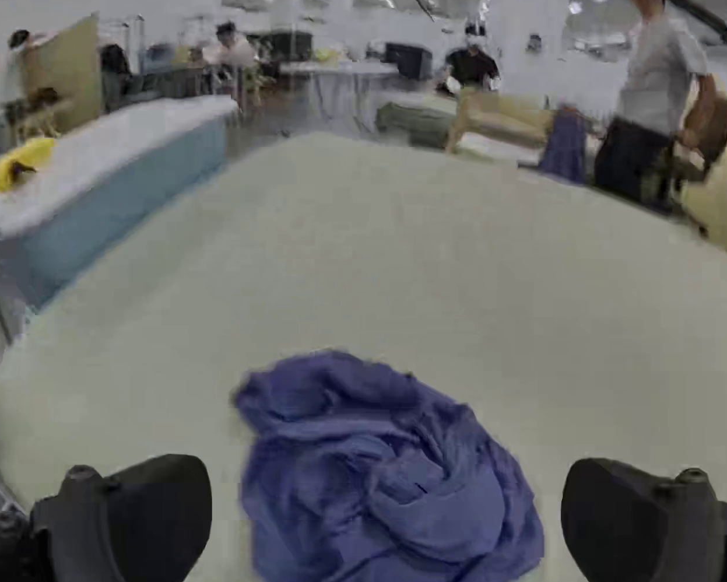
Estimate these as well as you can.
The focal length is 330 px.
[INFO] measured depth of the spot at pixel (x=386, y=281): 461mm
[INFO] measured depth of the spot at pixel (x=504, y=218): 657mm
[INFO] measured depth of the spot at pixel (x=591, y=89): 4697mm
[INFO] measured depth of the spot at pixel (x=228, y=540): 201mm
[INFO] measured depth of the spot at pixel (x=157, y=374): 312mm
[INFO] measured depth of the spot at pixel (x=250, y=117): 3625mm
